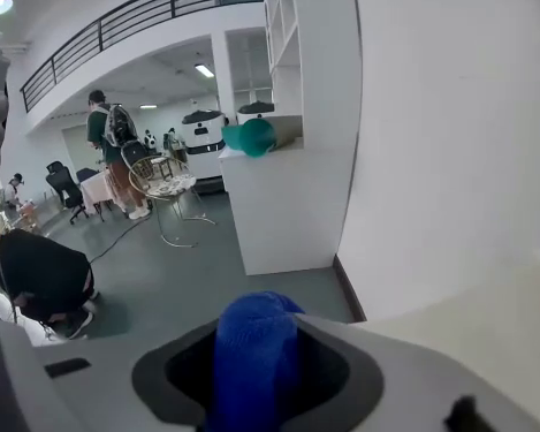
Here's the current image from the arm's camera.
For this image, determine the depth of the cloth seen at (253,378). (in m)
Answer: 0.058
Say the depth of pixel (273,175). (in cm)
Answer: 75.2
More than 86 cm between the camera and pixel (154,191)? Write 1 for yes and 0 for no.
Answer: 1
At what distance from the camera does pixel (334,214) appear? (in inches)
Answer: 35.2
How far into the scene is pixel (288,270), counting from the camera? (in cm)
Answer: 106.8
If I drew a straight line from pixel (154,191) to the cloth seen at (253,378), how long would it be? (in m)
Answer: 1.524
